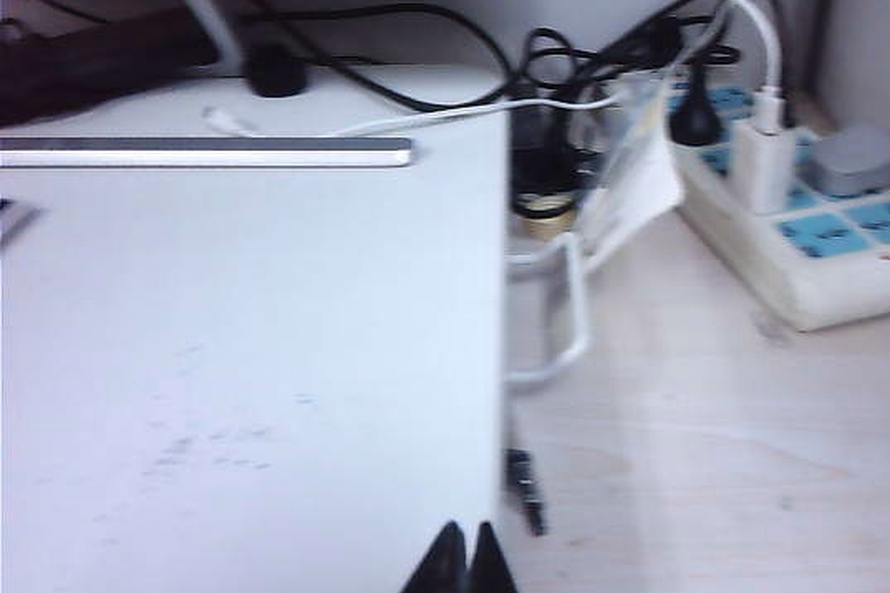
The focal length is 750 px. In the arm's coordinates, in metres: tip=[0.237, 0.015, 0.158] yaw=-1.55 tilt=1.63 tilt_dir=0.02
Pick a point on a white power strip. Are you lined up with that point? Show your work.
White power strip: at (821, 222)
Going straight down, the gripper lands: below the picture
Error right in the picture ≈ 0.144 m
Error up in the picture ≈ 0.282 m
Picture right, in the arm's axes = (cos(yaw), sin(yaw)) = (cos(-1.55), sin(-1.55)) = (0.021, -1.000)
Picture up, in the arm's axes = (-sin(yaw), cos(yaw)) = (1.000, 0.021)
Move = error right × picture right + error up × picture up = 0.144 × (0.021, -1.000) + 0.282 × (1.000, 0.021) = (0.285, -0.138) m
Goal = tip + move = (0.237, 0.015) + (0.285, -0.138) = (0.522, -0.123) m
Length of the move = √(0.285² + (-0.138)²) = 0.317 m
Lined up (within 0.02 m)? 0.317 ≥ 0.02, so no
